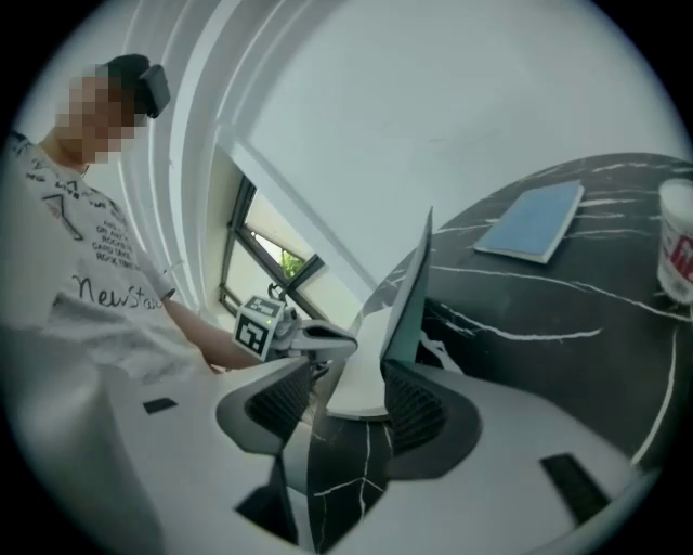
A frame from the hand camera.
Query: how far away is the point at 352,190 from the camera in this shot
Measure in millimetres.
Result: 583
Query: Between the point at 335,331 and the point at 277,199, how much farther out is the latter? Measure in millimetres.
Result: 408
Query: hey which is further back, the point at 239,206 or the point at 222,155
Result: point at 239,206
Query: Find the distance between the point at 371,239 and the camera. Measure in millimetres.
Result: 668
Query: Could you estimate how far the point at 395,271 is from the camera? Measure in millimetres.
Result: 493
